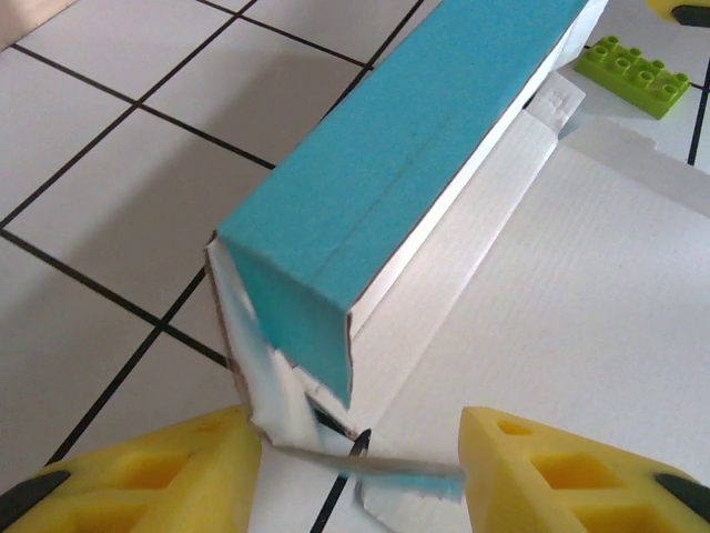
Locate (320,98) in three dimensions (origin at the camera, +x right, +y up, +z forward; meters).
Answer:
(-0.020, 0.103, 0.264)

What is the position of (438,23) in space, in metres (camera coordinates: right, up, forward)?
(0.017, 0.048, 0.085)

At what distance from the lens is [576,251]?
0.728ft

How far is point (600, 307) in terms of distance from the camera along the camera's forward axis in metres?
0.208

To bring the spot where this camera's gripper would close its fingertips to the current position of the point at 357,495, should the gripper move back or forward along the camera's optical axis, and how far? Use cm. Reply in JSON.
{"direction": "forward", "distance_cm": 7.2}

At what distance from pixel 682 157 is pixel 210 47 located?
0.298 m

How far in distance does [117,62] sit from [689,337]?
0.349m

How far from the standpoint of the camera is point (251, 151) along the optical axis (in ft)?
0.793

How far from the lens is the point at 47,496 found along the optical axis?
0.059 m

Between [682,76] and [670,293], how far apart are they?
0.511ft

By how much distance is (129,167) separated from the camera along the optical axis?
0.233 m

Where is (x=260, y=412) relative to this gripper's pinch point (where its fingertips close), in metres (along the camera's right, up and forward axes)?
(-0.021, 0.003, 0.001)

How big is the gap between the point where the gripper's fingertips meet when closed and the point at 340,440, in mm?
89

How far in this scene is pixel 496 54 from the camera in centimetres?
8.0

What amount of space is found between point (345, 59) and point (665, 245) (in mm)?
216

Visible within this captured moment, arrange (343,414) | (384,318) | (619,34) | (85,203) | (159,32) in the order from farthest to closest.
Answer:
(619,34), (159,32), (85,203), (384,318), (343,414)

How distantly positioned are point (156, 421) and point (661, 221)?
0.266 m

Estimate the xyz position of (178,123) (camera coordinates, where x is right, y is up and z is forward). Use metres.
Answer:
(-0.100, 0.083, 0.249)

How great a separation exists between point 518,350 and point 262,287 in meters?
0.157

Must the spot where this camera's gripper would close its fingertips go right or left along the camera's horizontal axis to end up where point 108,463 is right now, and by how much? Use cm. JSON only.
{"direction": "left", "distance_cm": 3.9}

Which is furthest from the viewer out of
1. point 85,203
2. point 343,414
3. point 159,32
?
point 159,32

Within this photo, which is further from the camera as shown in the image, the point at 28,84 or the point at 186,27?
the point at 186,27

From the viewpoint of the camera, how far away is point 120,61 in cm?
27.0

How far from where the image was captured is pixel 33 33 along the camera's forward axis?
0.909 ft

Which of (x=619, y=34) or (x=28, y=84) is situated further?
(x=619, y=34)

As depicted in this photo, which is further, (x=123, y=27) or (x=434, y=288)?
(x=123, y=27)

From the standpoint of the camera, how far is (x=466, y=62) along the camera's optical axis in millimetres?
80
